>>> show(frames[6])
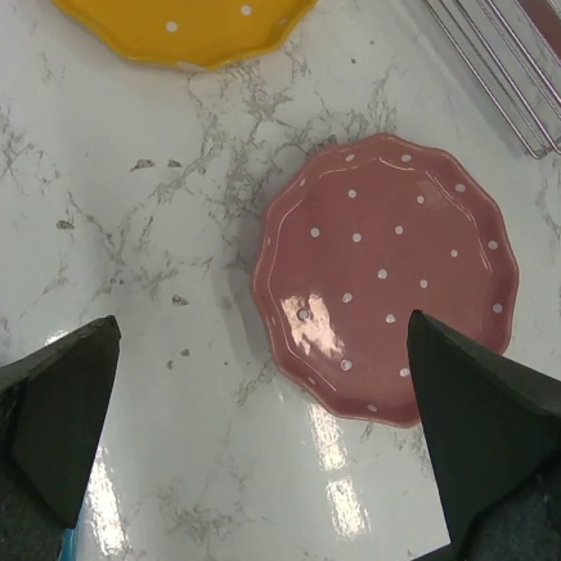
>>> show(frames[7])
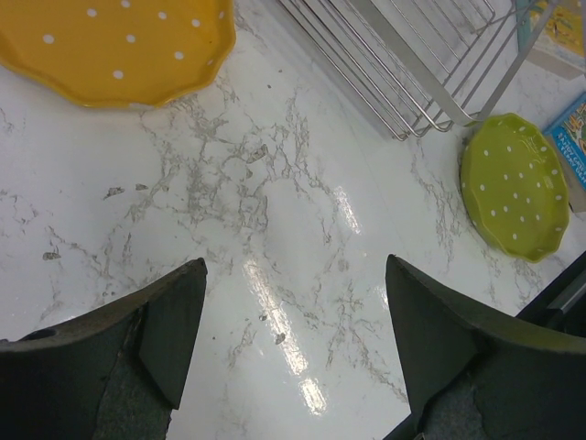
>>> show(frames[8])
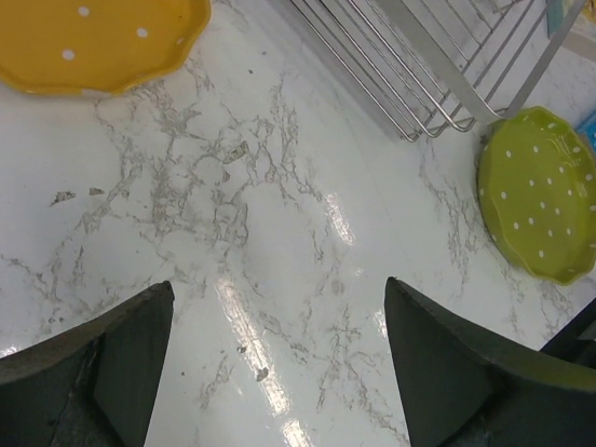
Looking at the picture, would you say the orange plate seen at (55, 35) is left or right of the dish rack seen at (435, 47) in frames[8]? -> Left.
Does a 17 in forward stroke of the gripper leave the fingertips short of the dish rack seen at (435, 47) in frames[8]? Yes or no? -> No.
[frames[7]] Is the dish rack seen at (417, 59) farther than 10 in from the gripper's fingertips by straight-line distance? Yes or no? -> No.
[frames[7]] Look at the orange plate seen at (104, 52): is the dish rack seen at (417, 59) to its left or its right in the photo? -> Right.
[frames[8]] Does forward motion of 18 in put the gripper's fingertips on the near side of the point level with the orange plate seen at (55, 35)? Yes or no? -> No.
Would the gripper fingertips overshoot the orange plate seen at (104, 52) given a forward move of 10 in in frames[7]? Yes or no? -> Yes.
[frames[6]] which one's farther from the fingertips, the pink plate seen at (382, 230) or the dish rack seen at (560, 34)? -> The dish rack.
